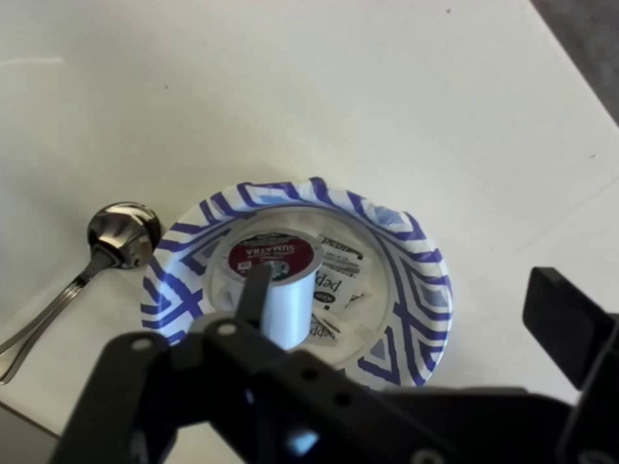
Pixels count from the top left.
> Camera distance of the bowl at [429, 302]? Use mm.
~225 millimeters.
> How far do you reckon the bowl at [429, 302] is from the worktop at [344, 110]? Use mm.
~100 millimeters.
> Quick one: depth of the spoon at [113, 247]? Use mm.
~238 millimeters.
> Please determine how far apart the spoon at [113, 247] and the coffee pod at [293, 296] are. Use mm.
~97 millimeters.
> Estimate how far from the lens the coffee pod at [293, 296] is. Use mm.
~214 millimeters.
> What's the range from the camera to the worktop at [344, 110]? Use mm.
~224 millimeters.
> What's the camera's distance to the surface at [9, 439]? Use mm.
~308 millimeters.
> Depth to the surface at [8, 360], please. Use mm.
~286 millimeters.
